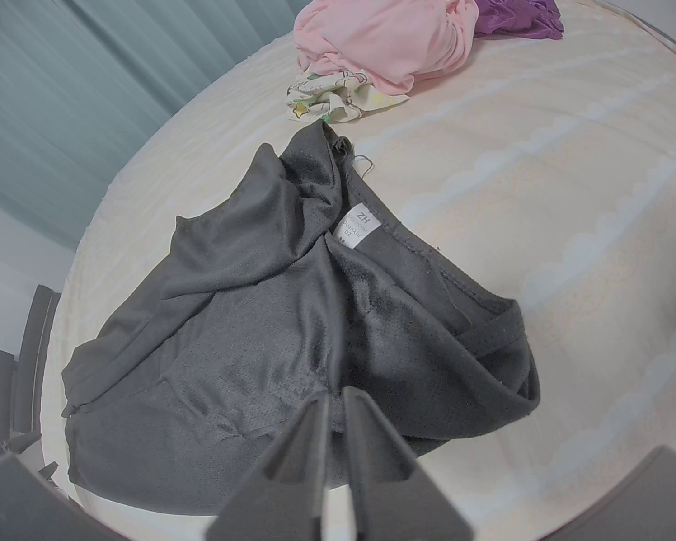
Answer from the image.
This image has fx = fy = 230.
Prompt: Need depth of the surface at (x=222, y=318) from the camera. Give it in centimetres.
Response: 14.8cm or so.

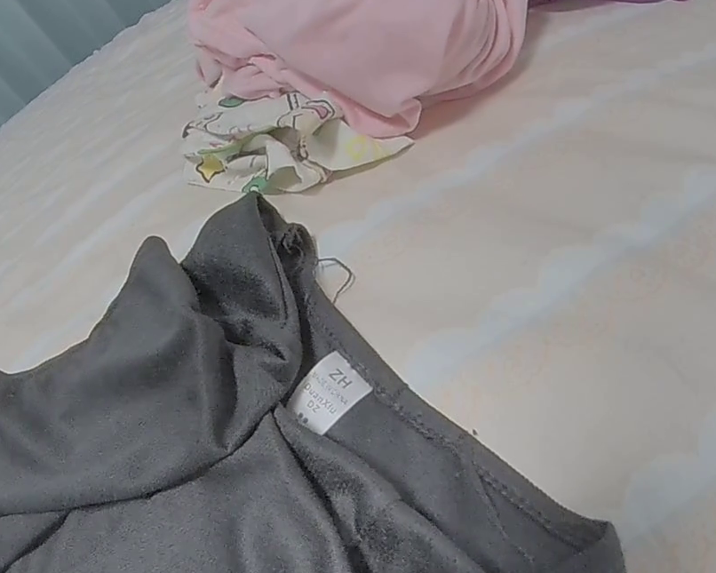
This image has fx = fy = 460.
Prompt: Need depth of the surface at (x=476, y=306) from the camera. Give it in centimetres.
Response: 17.5cm or so.

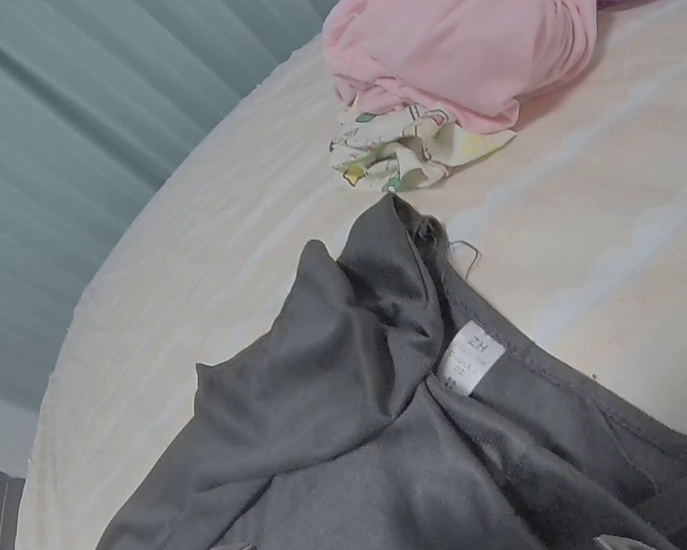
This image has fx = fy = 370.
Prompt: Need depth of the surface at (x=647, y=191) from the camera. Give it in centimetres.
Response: 13.6cm or so.

